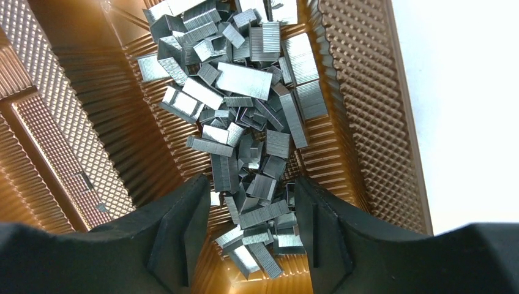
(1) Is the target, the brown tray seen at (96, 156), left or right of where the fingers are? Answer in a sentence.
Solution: To bring the tool in line with the brown tray, nudge it left.
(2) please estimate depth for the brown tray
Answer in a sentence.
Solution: Looking through the camera, the brown tray is about 107 mm away.
